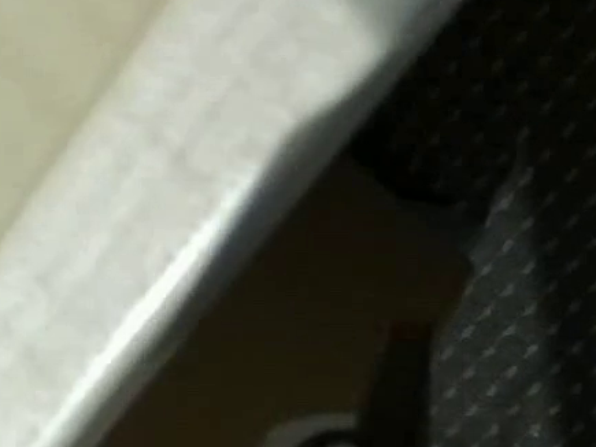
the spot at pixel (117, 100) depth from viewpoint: 107 millimeters
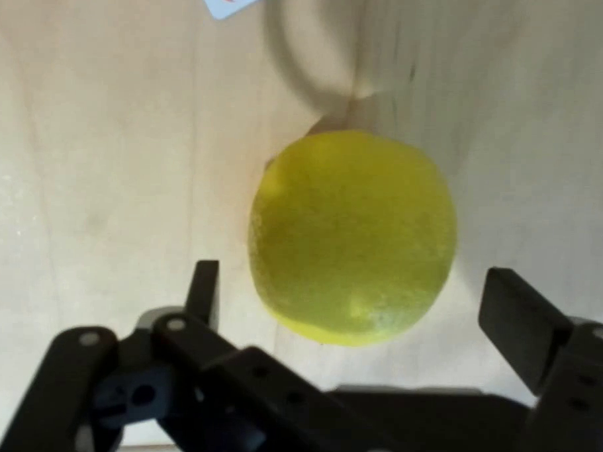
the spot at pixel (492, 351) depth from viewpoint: 246 millimeters
